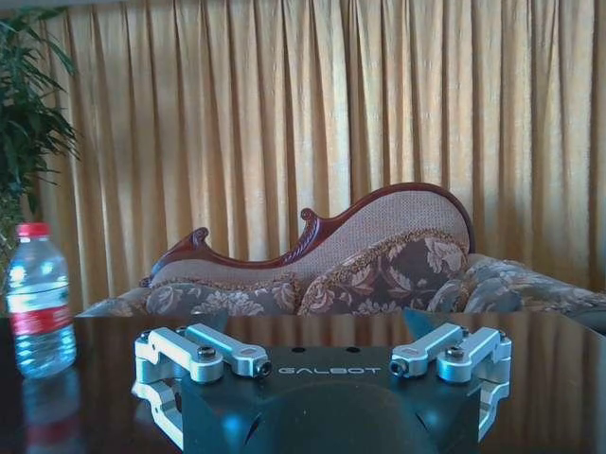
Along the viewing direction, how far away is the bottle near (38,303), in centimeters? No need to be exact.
48 cm
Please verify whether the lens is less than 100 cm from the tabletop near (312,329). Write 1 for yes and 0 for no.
1
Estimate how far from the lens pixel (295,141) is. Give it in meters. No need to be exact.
2.37 m
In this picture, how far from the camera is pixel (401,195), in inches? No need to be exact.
71 in
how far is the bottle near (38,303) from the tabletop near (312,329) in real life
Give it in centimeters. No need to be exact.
40 cm
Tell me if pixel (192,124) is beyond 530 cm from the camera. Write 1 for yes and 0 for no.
0
